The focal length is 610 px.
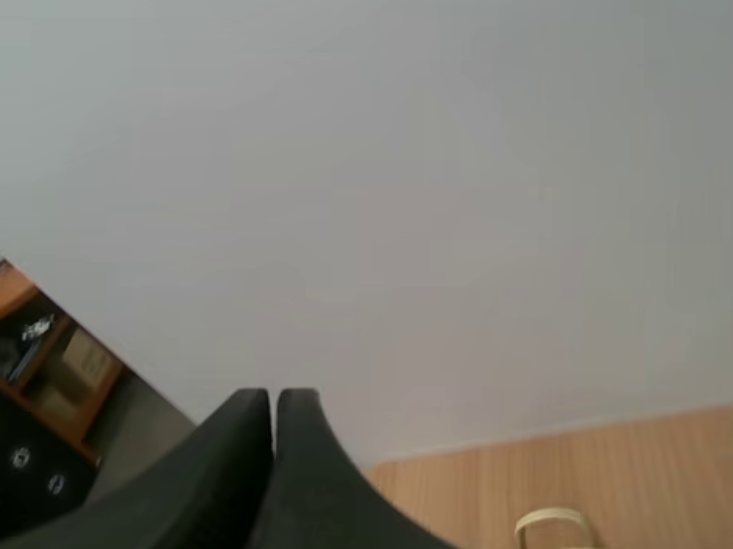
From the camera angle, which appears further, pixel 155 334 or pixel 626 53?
pixel 155 334

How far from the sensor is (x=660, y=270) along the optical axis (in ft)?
1.35

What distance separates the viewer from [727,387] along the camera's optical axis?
47.9 cm

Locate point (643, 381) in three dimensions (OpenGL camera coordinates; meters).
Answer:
(0.218, -0.084, -0.487)

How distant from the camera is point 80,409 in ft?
7.71

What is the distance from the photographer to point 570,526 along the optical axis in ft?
1.58

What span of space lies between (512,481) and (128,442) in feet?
6.74

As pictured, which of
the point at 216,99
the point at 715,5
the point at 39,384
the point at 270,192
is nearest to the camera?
the point at 715,5

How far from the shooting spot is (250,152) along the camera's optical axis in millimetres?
380

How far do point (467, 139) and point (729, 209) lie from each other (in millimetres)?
167

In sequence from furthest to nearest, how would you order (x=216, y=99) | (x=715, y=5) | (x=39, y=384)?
(x=39, y=384)
(x=216, y=99)
(x=715, y=5)

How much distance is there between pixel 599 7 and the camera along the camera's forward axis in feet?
0.99

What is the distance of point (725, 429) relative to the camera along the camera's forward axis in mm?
475

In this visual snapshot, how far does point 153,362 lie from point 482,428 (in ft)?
1.00

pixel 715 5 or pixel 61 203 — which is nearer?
pixel 715 5

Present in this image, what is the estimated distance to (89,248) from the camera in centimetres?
45.2

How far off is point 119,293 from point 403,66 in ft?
0.98

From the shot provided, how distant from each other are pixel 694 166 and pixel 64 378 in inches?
96.81

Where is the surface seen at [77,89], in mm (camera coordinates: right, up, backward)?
(-177, 113, -360)

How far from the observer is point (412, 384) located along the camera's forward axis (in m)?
0.53

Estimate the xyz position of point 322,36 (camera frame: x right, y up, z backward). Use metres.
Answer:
(-0.024, 0.129, -0.325)

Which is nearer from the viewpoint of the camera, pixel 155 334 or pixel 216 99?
pixel 216 99

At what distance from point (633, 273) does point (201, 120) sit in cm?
30.1
